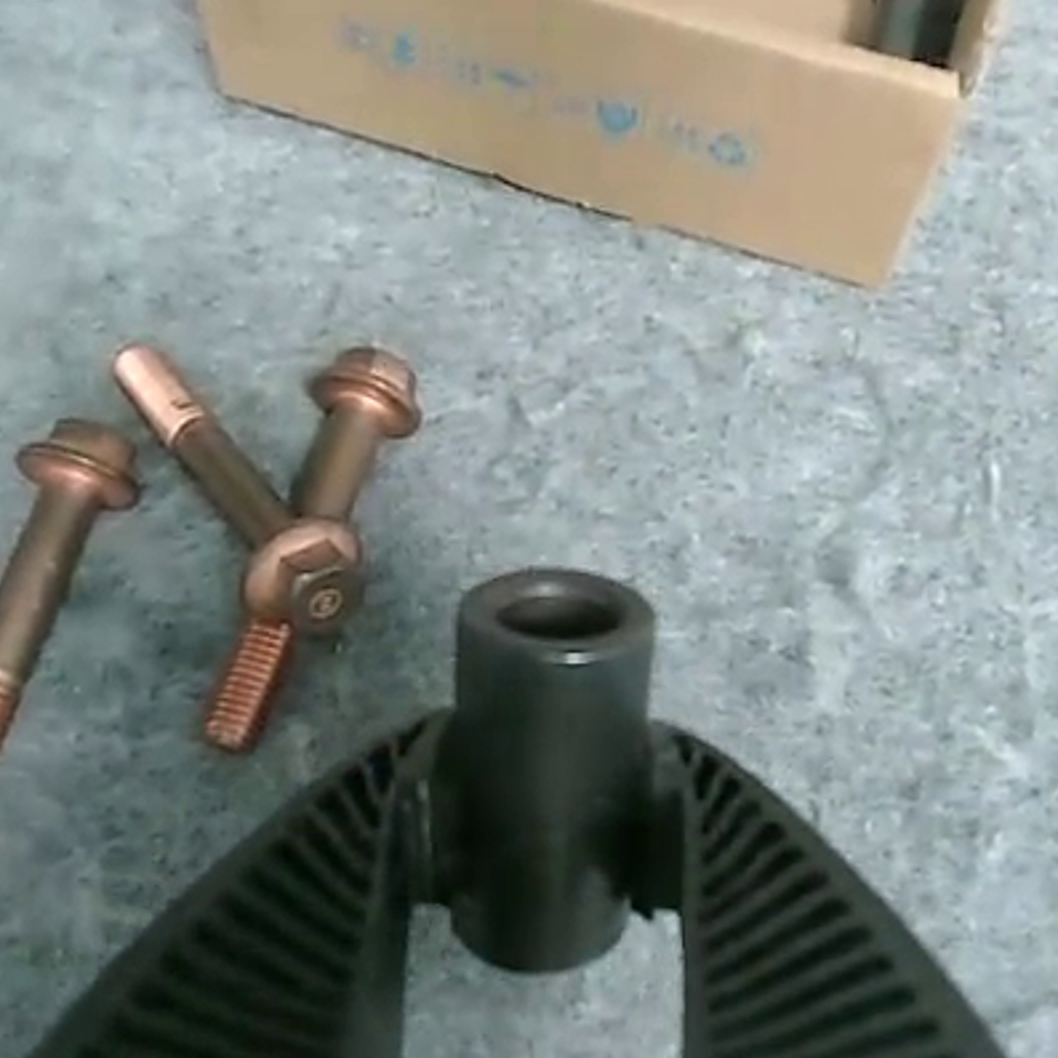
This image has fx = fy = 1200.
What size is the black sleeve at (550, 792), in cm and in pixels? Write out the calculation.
Actual size ≈ 4.1 cm
Endpoints: (550, 568), (550, 971)
Size in the image = 971 - 568 = 403 px
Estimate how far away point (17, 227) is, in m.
0.247
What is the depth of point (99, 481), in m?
0.206
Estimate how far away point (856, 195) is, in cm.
23.2
